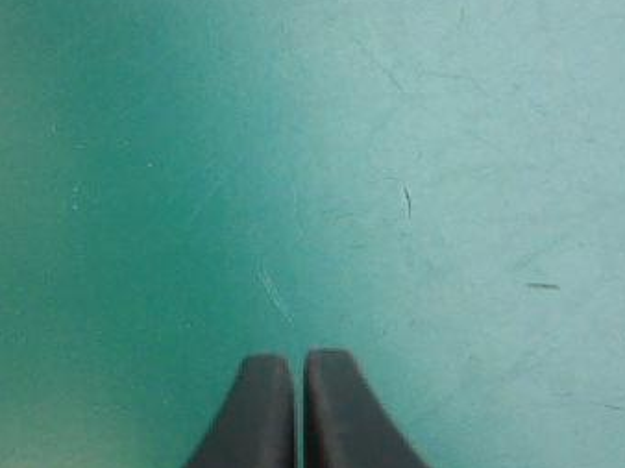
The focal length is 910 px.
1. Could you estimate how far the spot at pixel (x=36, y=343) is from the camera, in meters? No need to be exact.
approximately 0.31 meters
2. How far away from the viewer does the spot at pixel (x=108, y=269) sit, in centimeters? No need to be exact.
approximately 31 centimeters
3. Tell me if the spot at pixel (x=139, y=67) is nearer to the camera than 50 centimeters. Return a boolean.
true
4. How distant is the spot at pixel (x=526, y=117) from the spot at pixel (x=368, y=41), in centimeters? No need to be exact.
approximately 6 centimeters
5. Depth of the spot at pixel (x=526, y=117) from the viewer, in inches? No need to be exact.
approximately 12 inches
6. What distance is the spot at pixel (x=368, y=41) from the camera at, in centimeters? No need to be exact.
approximately 32 centimeters
